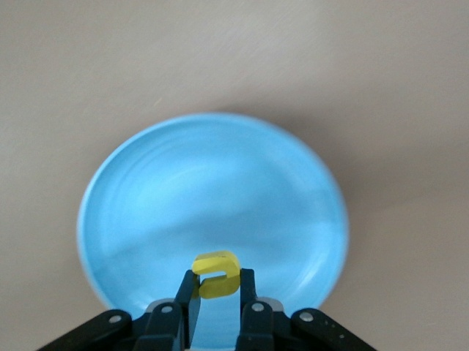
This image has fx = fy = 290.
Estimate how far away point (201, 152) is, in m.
0.207
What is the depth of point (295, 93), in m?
0.203
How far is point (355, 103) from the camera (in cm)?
20.6
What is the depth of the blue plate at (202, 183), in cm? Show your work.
True size ≈ 19.1 cm
Edge pixels: (79, 217), (345, 211)
Size in the image = sqrt((345 - 79)^2 + (217 - 211)^2) = 266 px
Distance = focal length * true size / size in the image = 290 * 19.1 / 266 = 20.8 cm
